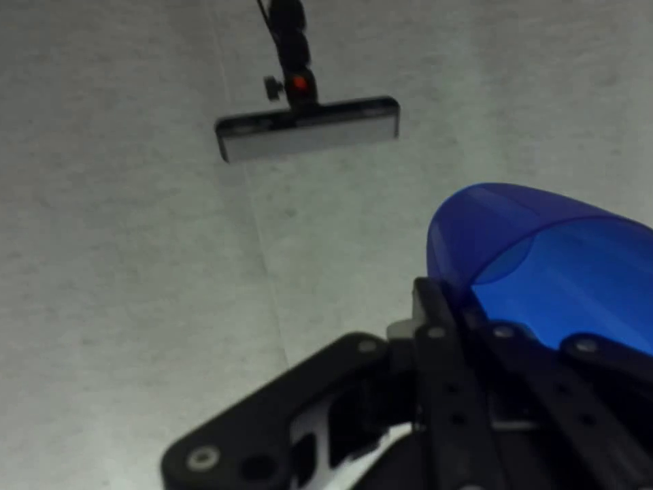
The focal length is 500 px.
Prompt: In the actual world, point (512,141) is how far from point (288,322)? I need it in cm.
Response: Approximately 56.4 centimetres

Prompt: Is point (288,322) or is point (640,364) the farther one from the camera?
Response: Point (288,322)

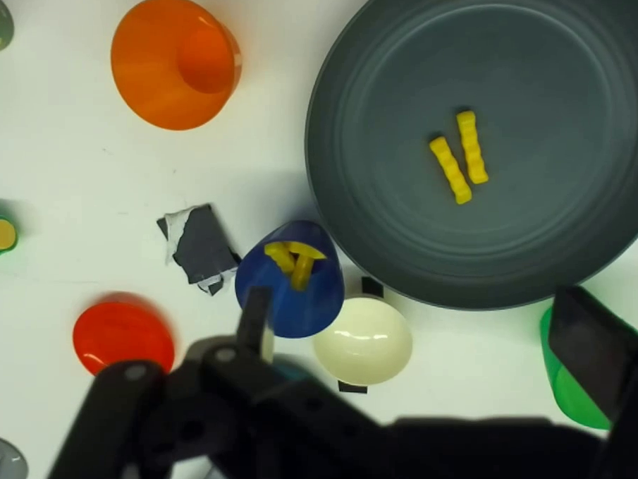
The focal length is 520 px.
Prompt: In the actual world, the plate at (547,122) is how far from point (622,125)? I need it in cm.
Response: Approximately 4.9 centimetres

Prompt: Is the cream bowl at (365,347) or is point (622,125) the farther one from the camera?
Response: The cream bowl at (365,347)

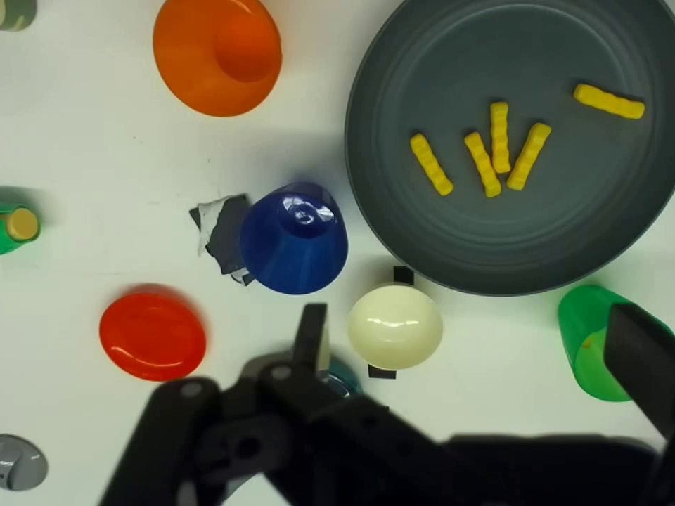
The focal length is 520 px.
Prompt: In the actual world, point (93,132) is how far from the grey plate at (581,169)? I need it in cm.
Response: Approximately 38.7 centimetres

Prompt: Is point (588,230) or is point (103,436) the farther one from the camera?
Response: Point (103,436)

